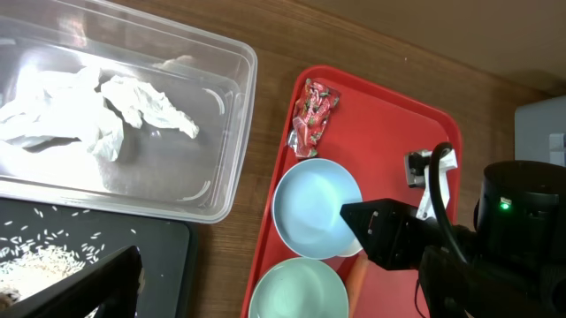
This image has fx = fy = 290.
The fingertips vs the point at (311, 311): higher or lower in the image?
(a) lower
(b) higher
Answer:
b
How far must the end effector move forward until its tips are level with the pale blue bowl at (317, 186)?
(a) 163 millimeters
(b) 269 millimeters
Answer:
b
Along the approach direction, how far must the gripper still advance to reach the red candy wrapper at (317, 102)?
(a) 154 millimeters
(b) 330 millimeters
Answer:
b
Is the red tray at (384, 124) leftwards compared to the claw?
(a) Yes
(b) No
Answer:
b
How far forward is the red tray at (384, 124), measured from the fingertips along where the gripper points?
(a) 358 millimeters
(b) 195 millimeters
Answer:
a
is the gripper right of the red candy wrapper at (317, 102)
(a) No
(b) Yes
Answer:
a
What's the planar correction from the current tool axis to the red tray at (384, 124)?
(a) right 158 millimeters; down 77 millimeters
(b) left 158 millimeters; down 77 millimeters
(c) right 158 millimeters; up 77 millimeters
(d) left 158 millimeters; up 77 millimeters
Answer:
a
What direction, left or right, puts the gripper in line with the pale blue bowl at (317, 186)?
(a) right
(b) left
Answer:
a
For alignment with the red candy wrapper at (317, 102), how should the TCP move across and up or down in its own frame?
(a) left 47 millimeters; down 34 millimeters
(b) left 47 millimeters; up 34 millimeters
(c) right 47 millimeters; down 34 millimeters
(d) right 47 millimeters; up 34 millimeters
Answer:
c
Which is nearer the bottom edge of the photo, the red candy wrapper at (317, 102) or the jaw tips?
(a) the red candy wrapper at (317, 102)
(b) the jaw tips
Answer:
b
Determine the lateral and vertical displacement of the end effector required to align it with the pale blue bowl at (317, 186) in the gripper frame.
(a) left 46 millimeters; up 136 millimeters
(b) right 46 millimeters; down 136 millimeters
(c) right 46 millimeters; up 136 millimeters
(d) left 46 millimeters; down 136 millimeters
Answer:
b
